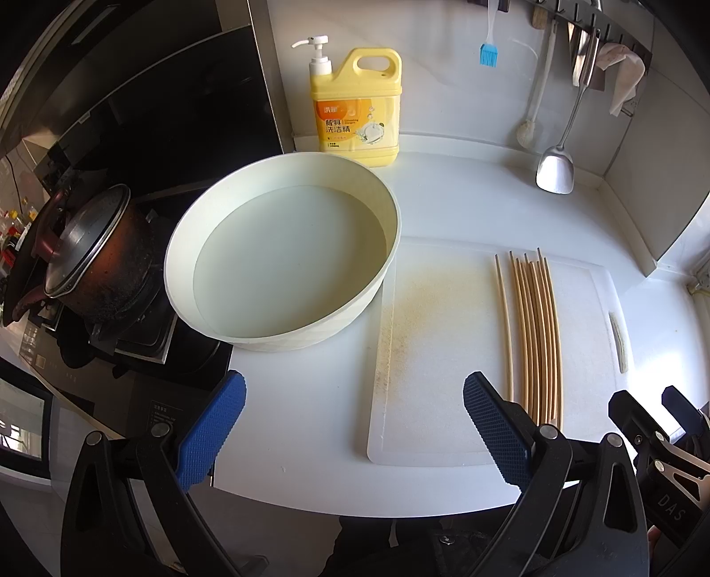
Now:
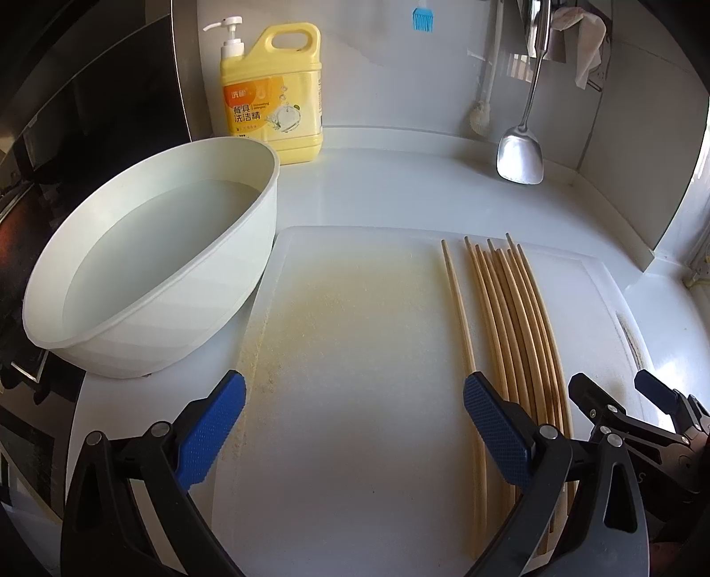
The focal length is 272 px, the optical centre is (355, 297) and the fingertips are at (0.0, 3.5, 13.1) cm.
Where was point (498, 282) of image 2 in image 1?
[529, 291]
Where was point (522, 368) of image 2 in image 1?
[538, 367]
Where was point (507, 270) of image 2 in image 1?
[535, 280]
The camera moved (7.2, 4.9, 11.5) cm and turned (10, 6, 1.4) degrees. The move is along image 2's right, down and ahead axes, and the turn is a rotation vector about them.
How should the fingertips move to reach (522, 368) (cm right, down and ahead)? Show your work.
Match in image 1: (538, 367)
Lens distortion: too large to triangulate
Estimated depth ≈ 15.0 cm
Right of the camera ≈ 11.0 cm
Down from the camera ≈ 4.6 cm
Offset = (right, down, depth) - fingertips = (11.0, 4.6, 15.0) - (0.0, 3.5, 13.1) = (11.0, 1.1, 1.9) cm
Is that point where the fingertips would close? no
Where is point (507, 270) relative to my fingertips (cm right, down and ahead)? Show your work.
Match in image 1: (535, 280)
Lens distortion: large, but it mostly cancels out here
Without the rotation = (535, 280) rotated by (-10, -6, -1.4) degrees = (497, 323)
Shift in y = 323 - 270 = 53 px
Pixels from centre = 323 - 297 = 26 px
Depth = (focal length · move down - pixels from centre · move ahead) / shift = (272 · 4.9 - 26 · 11.5) / 53 = (1332.8 - 299) / 53 = 1033.8 / 53 = 19.5 cm
Right of the camera ≈ 12.4 cm
Down from the camera ≈ -2.2 cm
Offset = (right, down, depth) - fingertips = (12.4, -2.2, 19.5) - (0.0, 3.5, 13.1) = (12.4, -5.7, 6.4) cm
Is that point where the fingertips would close? no
